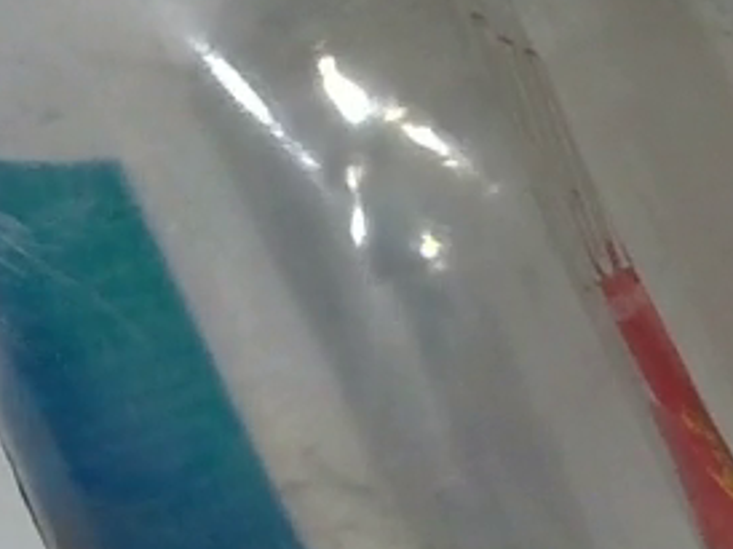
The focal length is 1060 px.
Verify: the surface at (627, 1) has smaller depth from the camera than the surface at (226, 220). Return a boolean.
False
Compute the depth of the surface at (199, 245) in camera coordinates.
94 mm
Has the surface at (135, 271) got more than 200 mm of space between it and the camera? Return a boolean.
False
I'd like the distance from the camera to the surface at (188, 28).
96 mm
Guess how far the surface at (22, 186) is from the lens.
95 mm
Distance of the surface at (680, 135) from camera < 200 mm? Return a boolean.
True
